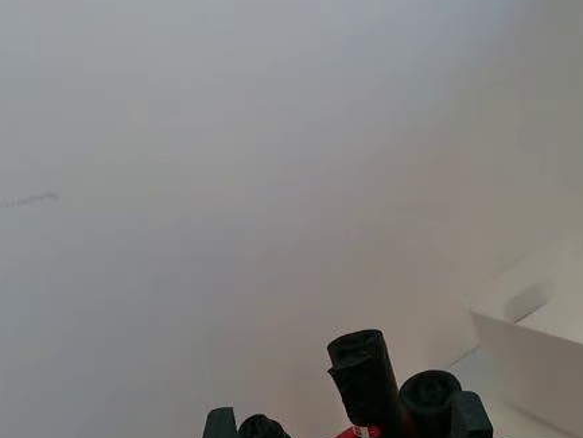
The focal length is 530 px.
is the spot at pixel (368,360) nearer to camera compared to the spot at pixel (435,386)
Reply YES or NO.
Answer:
NO.
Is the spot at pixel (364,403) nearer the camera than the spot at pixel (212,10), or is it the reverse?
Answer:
The spot at pixel (364,403).
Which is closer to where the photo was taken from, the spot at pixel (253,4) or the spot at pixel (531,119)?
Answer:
The spot at pixel (253,4).
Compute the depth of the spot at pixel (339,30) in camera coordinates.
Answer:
54.6cm.
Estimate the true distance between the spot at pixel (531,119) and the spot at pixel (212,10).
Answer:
40.6cm.
